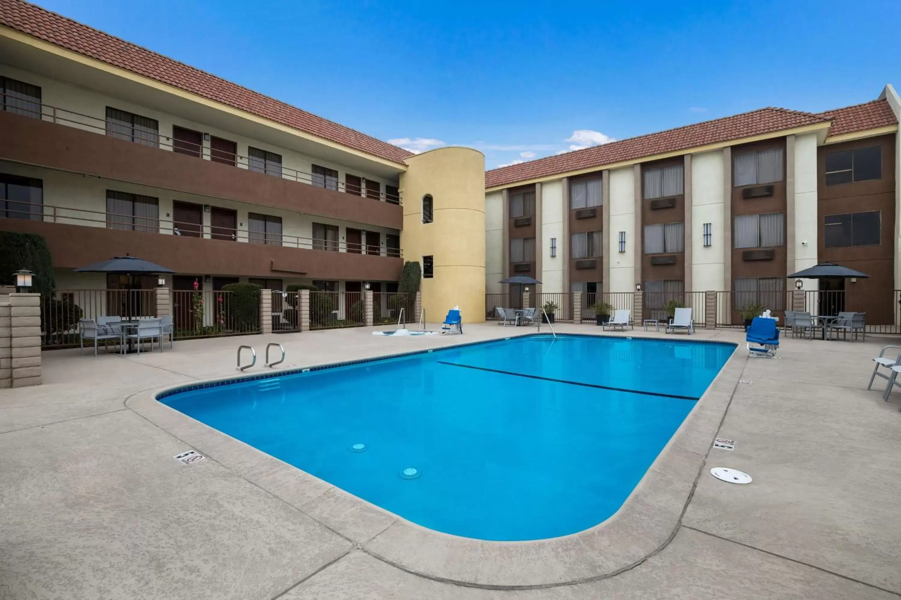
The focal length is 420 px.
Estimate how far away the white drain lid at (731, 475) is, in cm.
355.3
